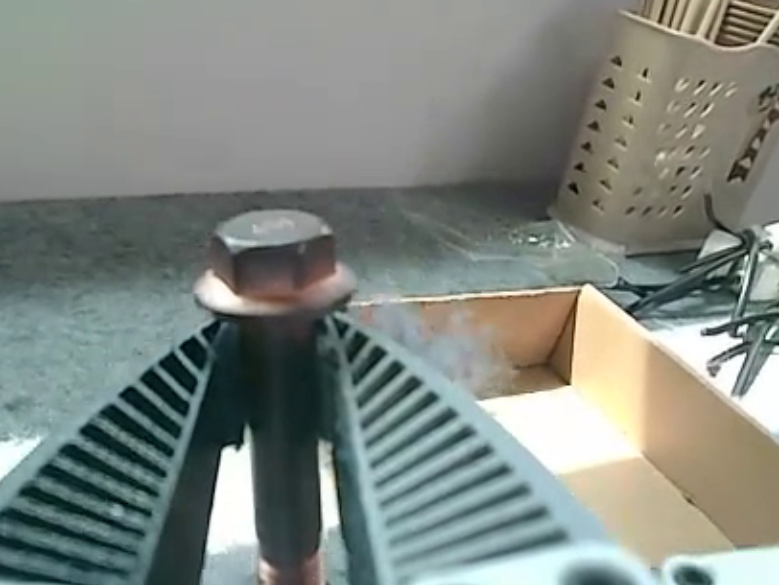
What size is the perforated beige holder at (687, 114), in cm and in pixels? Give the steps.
True size ≈ 14.5 cm
Edge pixels: (639, 252), (714, 45)
Apparent size = √((714 - 639)² + (252 - 45)²) = 220 px
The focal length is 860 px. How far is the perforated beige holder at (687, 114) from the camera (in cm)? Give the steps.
Distance from the camera = focal length · true size / apparent size = 860 · 14.5 / 220 = 56.7 cm
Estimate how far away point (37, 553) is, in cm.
8.7
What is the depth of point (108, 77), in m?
0.482
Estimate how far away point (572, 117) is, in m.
0.668
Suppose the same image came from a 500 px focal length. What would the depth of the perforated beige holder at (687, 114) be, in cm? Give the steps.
Distance from the camera = focal length · true size / apparent size = 500 · 14.5 / 220 = 33.0 cm
